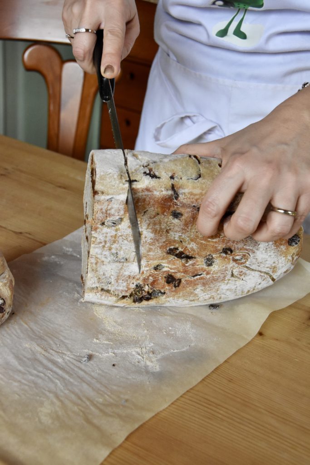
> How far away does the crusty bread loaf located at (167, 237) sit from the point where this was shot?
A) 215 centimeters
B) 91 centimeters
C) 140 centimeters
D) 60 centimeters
D)
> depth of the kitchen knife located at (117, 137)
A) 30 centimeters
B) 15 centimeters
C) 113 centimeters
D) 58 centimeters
D)
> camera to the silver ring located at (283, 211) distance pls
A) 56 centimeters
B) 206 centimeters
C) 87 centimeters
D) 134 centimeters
A)
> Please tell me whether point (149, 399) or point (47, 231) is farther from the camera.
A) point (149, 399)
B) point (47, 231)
B)
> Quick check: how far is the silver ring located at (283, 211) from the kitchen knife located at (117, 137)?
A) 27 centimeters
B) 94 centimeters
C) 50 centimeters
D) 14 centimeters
D)
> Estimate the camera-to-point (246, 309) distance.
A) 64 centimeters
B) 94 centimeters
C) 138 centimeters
A)
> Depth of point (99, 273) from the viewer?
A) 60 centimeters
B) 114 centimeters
A)
